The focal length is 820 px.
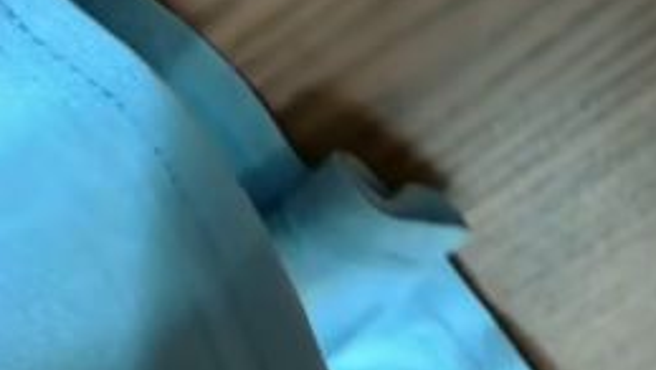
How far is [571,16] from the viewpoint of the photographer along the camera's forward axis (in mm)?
145

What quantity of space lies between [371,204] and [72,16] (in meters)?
0.060

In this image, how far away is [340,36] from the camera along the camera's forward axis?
14.7cm

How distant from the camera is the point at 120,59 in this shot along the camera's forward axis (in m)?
0.138

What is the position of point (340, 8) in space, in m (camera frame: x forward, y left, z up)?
(0.145, -0.002, 0.030)

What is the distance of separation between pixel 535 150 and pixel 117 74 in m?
0.079

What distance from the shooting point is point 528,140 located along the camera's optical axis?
0.158 m

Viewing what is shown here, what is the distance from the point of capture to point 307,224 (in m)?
0.152

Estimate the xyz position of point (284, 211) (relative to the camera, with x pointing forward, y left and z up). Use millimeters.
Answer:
(154, 8, -5)

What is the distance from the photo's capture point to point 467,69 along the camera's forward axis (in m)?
0.150

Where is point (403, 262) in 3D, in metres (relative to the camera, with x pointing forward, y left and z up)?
(0.159, -0.015, -0.015)

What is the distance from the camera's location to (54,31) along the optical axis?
137mm

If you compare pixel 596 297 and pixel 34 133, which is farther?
pixel 596 297

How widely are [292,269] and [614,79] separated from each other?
6.9cm

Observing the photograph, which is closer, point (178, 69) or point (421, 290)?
point (178, 69)

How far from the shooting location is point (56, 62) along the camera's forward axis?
0.140 meters

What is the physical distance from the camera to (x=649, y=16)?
0.477 ft

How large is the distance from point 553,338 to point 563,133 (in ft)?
0.169

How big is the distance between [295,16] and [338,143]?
26 millimetres

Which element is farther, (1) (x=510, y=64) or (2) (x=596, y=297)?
(2) (x=596, y=297)
